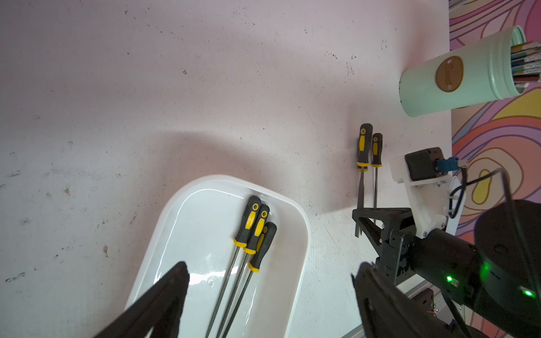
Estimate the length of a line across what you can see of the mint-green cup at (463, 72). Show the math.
True size ≈ 9.6 cm
Edges: (457, 49), (472, 104)
Size in the image = √((472 - 457)² + (104 - 49)²) = 57 px
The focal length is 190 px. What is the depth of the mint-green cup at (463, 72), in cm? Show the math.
Distance = focal length × true size / size in the image = 190 × 9.6 / 57 = 32.0 cm
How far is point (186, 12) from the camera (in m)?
0.222
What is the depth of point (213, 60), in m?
0.235
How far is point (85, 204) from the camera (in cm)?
18.1
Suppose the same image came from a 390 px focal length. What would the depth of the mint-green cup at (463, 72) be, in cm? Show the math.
Distance = focal length × true size / size in the image = 390 × 9.6 / 57 = 65.7 cm
